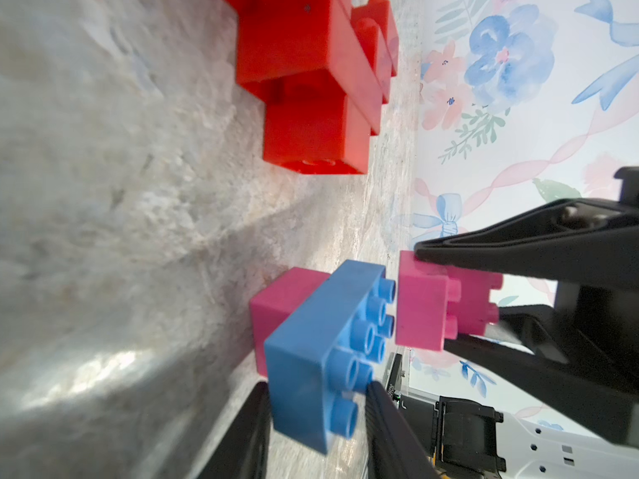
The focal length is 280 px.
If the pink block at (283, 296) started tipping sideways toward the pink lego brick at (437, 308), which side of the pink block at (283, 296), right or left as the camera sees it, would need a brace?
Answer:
right
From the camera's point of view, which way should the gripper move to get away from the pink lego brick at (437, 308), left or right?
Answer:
left
